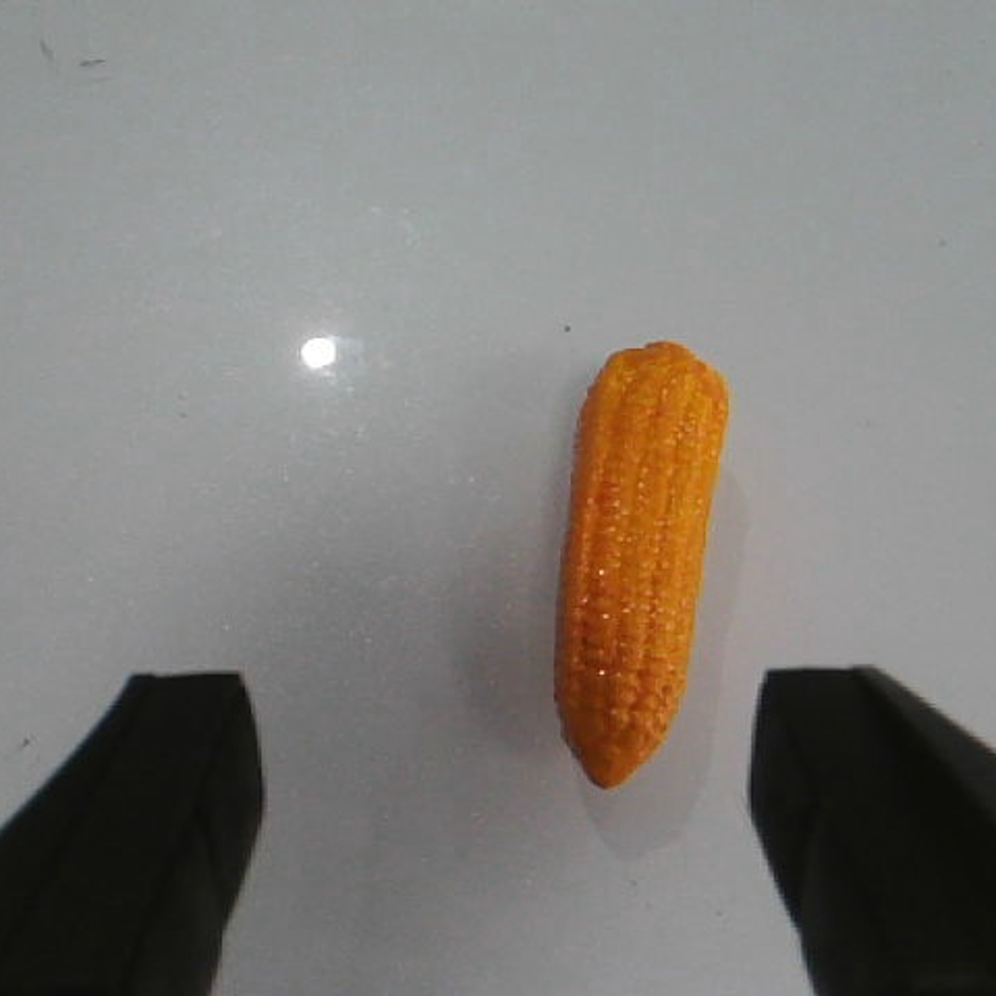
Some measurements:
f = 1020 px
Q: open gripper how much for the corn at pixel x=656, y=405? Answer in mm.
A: 40 mm
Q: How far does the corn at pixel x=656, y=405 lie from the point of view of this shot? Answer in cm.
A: 31.1 cm
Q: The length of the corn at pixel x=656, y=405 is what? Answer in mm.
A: 135 mm
